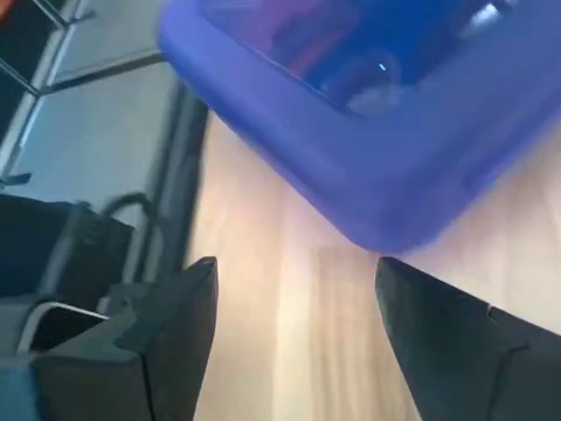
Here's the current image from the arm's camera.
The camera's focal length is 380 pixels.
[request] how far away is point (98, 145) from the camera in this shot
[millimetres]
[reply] I'd say 1467 mm.
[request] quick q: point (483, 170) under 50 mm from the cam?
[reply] no
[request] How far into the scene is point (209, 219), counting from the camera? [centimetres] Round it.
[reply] Looks like 18 cm.
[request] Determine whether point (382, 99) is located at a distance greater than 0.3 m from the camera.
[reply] no
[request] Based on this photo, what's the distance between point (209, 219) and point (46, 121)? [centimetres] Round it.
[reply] Approximately 188 cm.
